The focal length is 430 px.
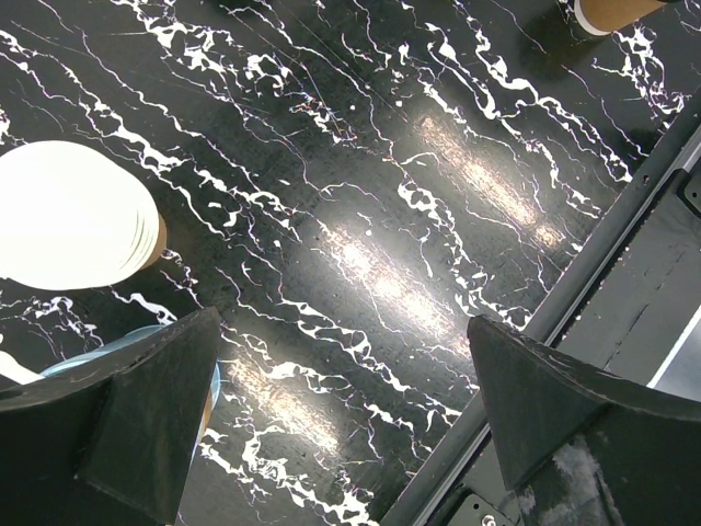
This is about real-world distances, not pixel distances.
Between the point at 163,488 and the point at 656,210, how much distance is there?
571mm

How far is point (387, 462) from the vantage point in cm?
42.9

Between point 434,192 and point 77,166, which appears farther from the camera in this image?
point 434,192

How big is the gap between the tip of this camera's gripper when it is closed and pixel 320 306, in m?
0.27

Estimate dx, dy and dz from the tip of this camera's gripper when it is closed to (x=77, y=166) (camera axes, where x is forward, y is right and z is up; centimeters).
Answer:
(10.2, -16.1, 7.9)

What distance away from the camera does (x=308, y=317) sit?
1.366ft

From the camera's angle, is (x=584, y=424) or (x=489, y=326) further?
(x=489, y=326)

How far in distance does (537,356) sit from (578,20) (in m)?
0.52

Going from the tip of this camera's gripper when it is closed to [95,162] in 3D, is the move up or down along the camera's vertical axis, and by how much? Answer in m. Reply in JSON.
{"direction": "up", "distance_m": 0.082}

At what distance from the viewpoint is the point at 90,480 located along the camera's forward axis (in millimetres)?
73

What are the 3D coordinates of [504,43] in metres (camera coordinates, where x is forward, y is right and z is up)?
(0.460, 0.166, 0.243)

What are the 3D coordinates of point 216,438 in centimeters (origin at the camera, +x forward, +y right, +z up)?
(39.8, -12.7, -16.1)

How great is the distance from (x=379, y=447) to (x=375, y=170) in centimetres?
27.9

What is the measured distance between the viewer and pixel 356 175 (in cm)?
42.7

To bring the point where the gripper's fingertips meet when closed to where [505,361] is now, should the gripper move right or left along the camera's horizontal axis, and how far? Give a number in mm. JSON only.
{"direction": "right", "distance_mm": 44}

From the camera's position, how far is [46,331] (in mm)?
373

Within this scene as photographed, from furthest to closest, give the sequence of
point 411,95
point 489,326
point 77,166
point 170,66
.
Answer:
point 411,95, point 170,66, point 77,166, point 489,326

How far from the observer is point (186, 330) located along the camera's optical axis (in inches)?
4.64

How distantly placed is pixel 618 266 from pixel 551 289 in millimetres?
89

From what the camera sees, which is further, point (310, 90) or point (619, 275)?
point (619, 275)

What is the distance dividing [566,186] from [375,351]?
0.921ft

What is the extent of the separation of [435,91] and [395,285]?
0.21 metres

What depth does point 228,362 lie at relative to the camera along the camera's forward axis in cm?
40.2

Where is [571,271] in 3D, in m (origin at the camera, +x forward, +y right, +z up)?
(0.473, 0.244, -0.005)

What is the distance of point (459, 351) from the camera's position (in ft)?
1.46

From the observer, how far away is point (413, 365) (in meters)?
0.44

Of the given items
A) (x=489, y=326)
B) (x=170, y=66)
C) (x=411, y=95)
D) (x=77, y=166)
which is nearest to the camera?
(x=489, y=326)
